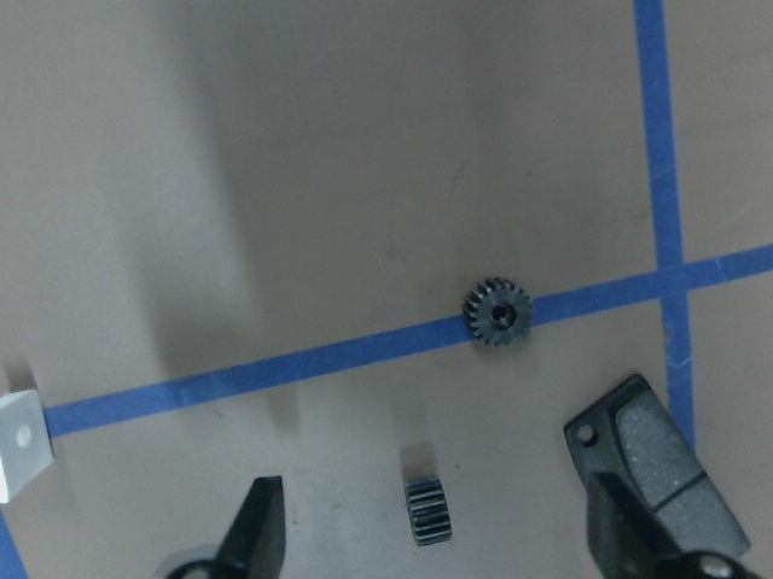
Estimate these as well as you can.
How far does the hand need to go straight ahead to be even with the tape located at (x=411, y=344)? Give it in metres. Digits only. Answer: 0.033
Which side of the fingers is the tape located at (x=411, y=344) on, and how far over? Give it in metres. Answer: left 0.005
How far do you have to raise or lower the gripper, in its own frame, to point straight at the tape located at (x=411, y=344)? Give it in metres. Answer: up 0.036
